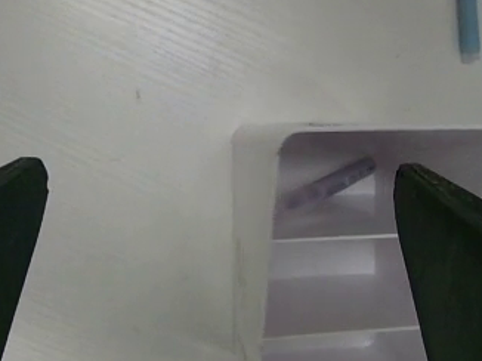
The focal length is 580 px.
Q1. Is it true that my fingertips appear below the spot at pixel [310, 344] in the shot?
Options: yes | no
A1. no

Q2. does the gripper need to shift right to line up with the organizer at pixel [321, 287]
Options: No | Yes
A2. Yes

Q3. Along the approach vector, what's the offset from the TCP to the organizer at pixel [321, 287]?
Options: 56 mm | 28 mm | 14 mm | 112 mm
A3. 56 mm

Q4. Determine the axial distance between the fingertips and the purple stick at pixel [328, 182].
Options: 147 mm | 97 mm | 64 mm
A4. 97 mm

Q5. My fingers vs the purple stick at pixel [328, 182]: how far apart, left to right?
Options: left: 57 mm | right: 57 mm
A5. right: 57 mm

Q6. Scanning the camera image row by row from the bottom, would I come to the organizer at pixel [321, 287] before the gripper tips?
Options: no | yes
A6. yes

